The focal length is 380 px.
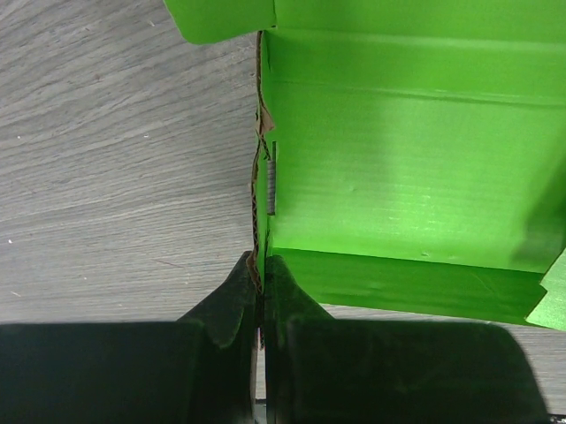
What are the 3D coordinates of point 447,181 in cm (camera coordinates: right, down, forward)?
(5.7, -1.1, 13.5)

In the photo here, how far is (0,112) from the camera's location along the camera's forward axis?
0.14 m

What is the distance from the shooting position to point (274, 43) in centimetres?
10.8

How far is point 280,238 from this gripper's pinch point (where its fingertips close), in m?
0.02

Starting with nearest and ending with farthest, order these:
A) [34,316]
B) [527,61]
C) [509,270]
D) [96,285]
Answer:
1. [527,61]
2. [509,270]
3. [96,285]
4. [34,316]

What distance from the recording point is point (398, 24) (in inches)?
3.98

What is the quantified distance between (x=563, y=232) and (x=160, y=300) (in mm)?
203

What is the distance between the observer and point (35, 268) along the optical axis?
0.23 m

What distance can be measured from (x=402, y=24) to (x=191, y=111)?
7.2 centimetres

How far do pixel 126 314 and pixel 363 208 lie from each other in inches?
7.29

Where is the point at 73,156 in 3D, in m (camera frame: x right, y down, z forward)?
(-0.088, -0.023, 0.156)

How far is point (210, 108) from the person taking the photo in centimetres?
13.0

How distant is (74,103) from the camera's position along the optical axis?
0.14 metres

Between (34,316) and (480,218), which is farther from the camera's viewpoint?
(34,316)

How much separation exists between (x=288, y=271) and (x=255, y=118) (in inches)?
2.10

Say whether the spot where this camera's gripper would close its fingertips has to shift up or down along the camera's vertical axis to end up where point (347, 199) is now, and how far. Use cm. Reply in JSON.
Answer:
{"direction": "up", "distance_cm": 2.4}

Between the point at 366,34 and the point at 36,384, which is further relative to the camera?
the point at 366,34

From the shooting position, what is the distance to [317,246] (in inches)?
6.52

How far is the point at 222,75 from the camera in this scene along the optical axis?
0.12m

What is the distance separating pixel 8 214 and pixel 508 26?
22.5cm

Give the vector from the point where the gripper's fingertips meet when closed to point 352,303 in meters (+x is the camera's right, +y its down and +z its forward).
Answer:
(0.037, 0.018, 0.006)

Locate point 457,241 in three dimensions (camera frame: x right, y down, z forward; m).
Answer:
(0.069, 0.012, 0.154)

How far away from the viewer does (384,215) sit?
0.489 feet

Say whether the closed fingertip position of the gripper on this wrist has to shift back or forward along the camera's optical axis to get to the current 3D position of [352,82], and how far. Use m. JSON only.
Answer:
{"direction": "back", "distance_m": 0.035}

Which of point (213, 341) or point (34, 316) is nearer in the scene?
point (213, 341)

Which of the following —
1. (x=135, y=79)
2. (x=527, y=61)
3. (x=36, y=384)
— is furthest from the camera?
(x=135, y=79)

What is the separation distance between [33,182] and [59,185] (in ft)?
0.04
